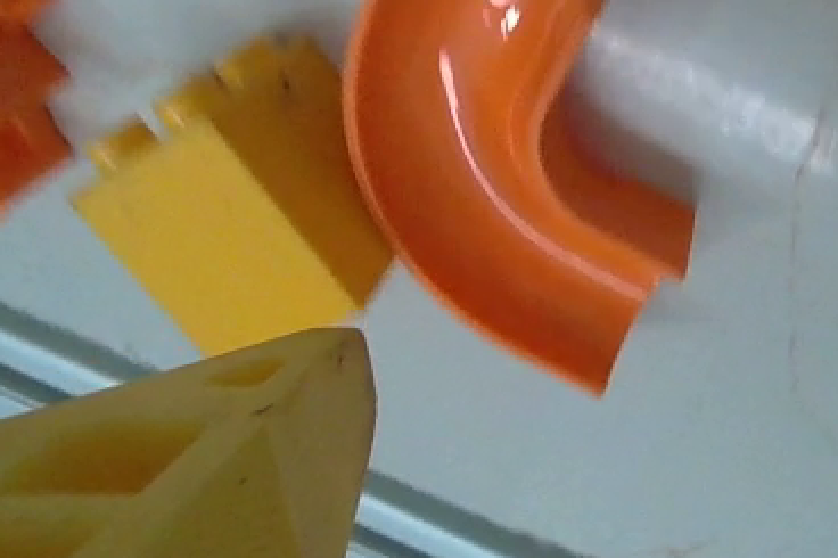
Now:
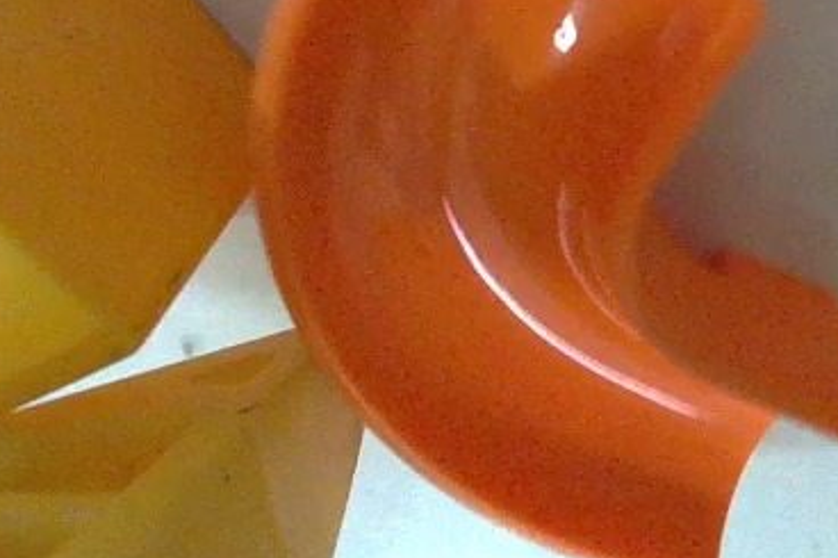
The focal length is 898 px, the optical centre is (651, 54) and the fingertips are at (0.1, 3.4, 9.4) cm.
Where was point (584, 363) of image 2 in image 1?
[529, 233]
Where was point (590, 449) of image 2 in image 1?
[533, 288]
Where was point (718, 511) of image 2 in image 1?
[615, 342]
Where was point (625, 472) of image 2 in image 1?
[555, 307]
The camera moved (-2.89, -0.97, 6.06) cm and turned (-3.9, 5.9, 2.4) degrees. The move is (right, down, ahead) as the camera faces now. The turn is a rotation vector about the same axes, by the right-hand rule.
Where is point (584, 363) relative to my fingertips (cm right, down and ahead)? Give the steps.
Match in image 1: (529, 233)
Lens distortion: small
With the camera's turn undone = (529, 233) rotated by (3.9, -5.9, -2.4) degrees = (442, 180)
Disparity in y = 180 − 363 = -183 px
Pixels from centre = 180 − 54 = 126 px
Depth = (focal length × move down − pixels from centre × move ahead) ÷ disparity = (898 × (-0.97) − 126 × 6.06) ÷ (-183) = (-871.06 − 763.56) ÷ (-183) = -1634.62 ÷ (-183) = 8.9 cm
Right of the camera = (x − centre x) × depth ÷ focal length = (584 − 651) × 8.9 ÷ 898 = -0.7 cm
Down from the camera = (y − centre y) × depth ÷ focal length = (363 − 54) × 8.9 ÷ 898 = 3.1 cm
From the fingertips = (right, down, depth) − fingertips = (-0.7, 3.1, 8.9) − (0.1, 3.4, 9.4) = (-0.8, -0.3, -0.5) cm
Between the fingers? yes
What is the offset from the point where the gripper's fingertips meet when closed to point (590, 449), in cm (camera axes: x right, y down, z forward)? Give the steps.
Match in image 1: (533, 288)
Lens distortion: small
With the camera's turn undone = (533, 288) rotated by (3.9, -5.9, -2.4) degrees = (449, 234)
Disparity in y = 234 − 449 = -215 px
Pixels from centre = 234 − 54 = 180 px
Depth = (focal length × move down − pixels from centre × move ahead) ÷ disparity = (898 × (-0.97) − 180 × 6.06) ÷ (-215) = (-871.06 − 1090.8) ÷ (-215) = -1961.86 ÷ (-215) = 9.1 cm
Right of the camera = (x − centre x) × depth ÷ focal length = (590 − 651) × 9.1 ÷ 898 = -0.6 cm
Down from the camera = (y − centre y) × depth ÷ focal length = (449 − 54) × 9.1 ÷ 898 = 4.0 cm
From the fingertips = (right, down, depth) − fingertips = (-0.6, 4.0, 9.1) − (0.1, 3.4, 9.4) = (-0.7, 0.6, -0.3) cm
Between the fingers? yes
